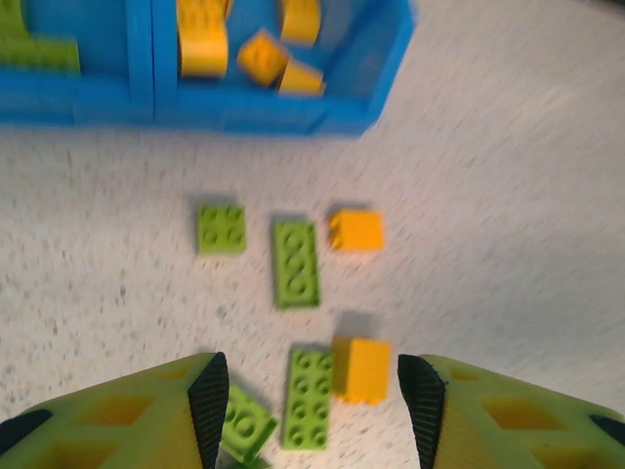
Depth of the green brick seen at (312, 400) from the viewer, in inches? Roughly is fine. The camera is 10 inches from the green brick seen at (312, 400).
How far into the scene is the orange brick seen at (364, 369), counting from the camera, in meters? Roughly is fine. About 0.26 meters from the camera.
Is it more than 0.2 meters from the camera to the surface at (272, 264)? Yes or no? yes
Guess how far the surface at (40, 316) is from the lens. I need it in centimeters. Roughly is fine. Close to 22 centimeters.
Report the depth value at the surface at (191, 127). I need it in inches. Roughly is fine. That's 10 inches.
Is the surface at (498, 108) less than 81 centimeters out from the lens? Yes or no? yes
